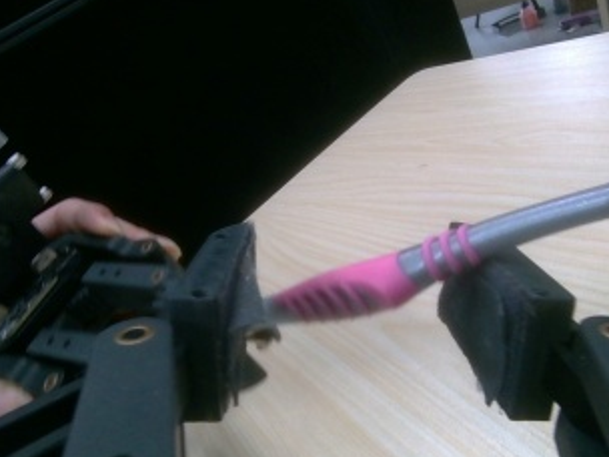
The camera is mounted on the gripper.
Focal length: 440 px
The depth of the point at 533,439 is 0.168 meters.
The point at 211,105 and the brush at 489,235 sit about 1.097 meters from each other.
The brush at 489,235 is at a depth of 0.079 meters.
